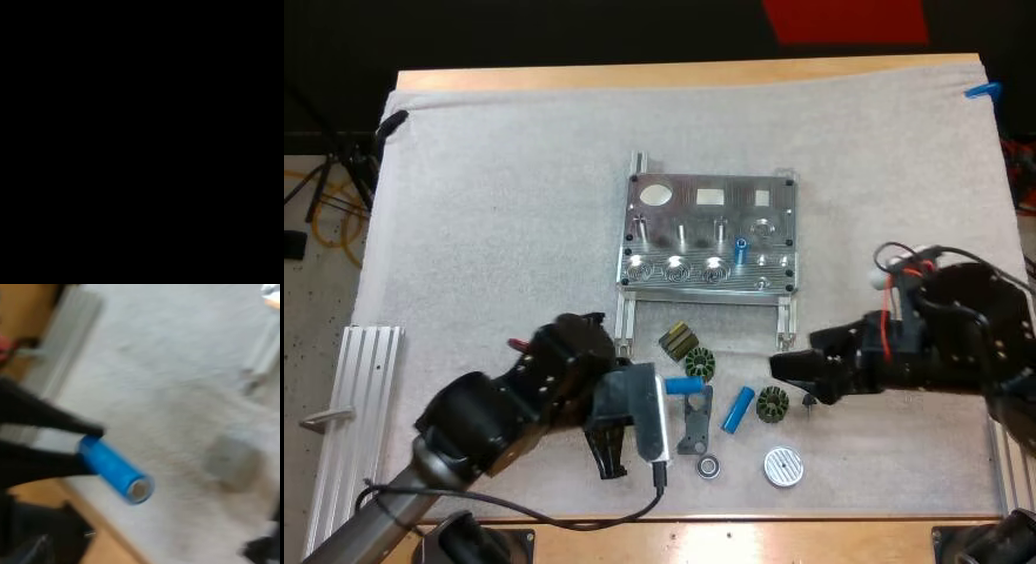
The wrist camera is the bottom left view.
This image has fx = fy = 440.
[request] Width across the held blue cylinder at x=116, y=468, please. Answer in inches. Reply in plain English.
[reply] Maybe 0.6 in.
